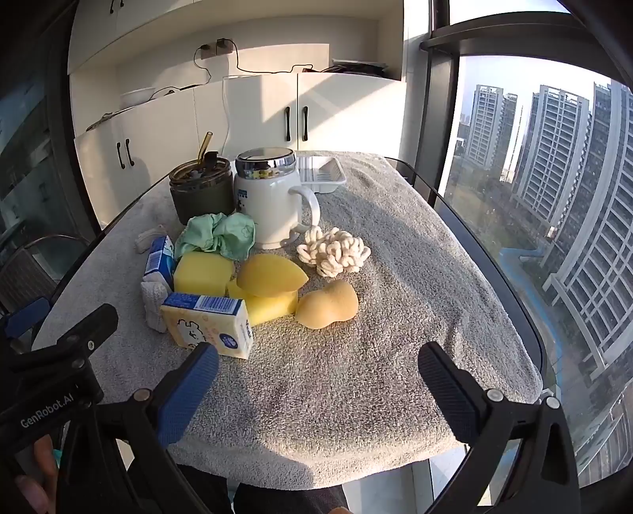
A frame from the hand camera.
[request] How far is the spot at pixel (241, 461) from me, looking through this camera?
[reply] ~137 mm
[request] Depth to the spot at pixel (387, 426), please.
[reply] ~156 mm
[request] Which object lies further away from the lens, the spot at pixel (212, 246) or the spot at pixel (218, 314)?
[reply] the spot at pixel (212, 246)
[request] The spot at pixel (241, 270) — depth?
[reply] ~203 mm
[request] I'd like to know which is nearer the camera: the spot at pixel (246, 424) or the spot at pixel (244, 160).
[reply] the spot at pixel (246, 424)
